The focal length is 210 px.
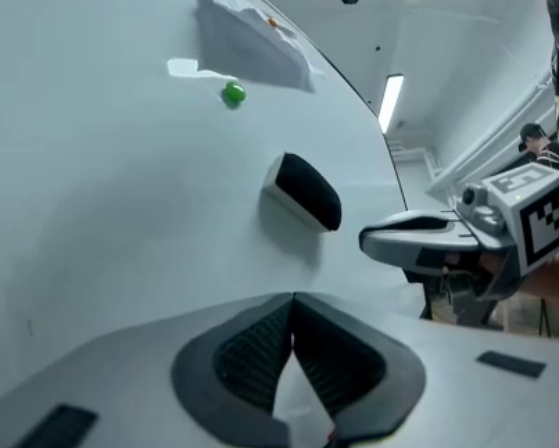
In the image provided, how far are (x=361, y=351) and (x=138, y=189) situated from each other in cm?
17.2

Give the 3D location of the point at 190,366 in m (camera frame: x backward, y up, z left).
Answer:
(-0.055, -0.043, 0.026)

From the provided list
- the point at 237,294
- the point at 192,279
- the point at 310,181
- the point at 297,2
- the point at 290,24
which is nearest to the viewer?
the point at 192,279

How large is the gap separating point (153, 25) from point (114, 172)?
7.71 inches

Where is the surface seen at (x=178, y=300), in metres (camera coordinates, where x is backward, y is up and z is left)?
(-0.150, -0.059, 0.077)

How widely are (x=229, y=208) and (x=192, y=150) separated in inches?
2.61

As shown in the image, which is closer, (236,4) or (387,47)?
(236,4)

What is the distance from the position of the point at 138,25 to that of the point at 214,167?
0.194 metres

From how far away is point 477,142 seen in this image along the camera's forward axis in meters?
1.992

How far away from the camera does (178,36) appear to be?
18.5cm

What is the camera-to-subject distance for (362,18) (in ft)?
5.411

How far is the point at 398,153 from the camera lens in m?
3.707

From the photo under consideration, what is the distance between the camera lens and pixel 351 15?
163.6cm

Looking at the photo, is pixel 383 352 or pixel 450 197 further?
pixel 450 197

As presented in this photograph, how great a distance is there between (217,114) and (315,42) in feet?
9.467

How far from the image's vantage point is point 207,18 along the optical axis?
0.735 ft

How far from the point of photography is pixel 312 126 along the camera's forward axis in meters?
0.362

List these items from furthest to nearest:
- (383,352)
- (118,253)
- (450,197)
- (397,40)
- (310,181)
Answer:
(450,197) → (397,40) → (310,181) → (118,253) → (383,352)

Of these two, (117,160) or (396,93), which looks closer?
(117,160)

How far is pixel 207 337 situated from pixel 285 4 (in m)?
2.847

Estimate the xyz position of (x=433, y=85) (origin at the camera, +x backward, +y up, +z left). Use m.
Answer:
(-2.431, 2.178, -2.489)

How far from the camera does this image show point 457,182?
318.9 cm

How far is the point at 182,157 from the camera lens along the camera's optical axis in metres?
0.174
